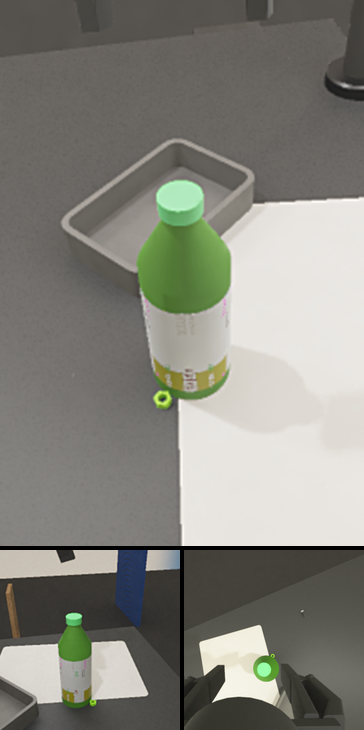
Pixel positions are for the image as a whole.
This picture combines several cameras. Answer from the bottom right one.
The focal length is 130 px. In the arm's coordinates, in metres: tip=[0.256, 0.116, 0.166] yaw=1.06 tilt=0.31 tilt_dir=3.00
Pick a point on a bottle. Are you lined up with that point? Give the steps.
Bottle: pixel (266, 668)
Going straight down, the gripper lands at: (261, 668)
Error right in the image ≈ 0.009 m
Error up in the image ≈ 0.000 m
Image right, in the arm's axes = (cos(yaw), sin(yaw)) = (cos(1.06), sin(1.06)) = (0.489, 0.872)
Image up, in the arm's axes = (-sin(yaw), cos(yaw)) = (-0.872, 0.489)
Move = error right × image right + error up × image up = 0.009 × (0.489, 0.872) + 0.000 × (-0.872, 0.489) = (0.004, 0.008) m
Goal = tip + move = (0.256, 0.116) + (0.004, 0.008) = (0.260, 0.124) m
Length of the move = √(0.004² + 0.008²) = 0.009 m
Lined up (within 0.02 m)? 0.009 < 0.02, so yes
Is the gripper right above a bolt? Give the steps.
Bolt: pixel (303, 613)
Going straight down, the gripper lands at: (261, 668)
Error right in the image ≈ 0.143 m
Error up in the image ≈ 0.197 m
Image right, in the arm's axes = (cos(yaw), sin(yaw)) = (cos(1.06), sin(1.06)) = (0.489, 0.872)
Image up, in the arm's axes = (-sin(yaw), cos(yaw)) = (-0.872, 0.489)
Move = error right × image right + error up × image up = 0.143 × (0.489, 0.872) + 0.197 × (-0.872, 0.489) = (-0.102, 0.221) m
Goal = tip + move = (0.256, 0.116) + (-0.102, 0.221) = (0.154, 0.337) m
Length of the move = √((-0.102)² + 0.221²) = 0.243 m
Lined up (within 0.02 m)? 0.243 ≥ 0.02, so no
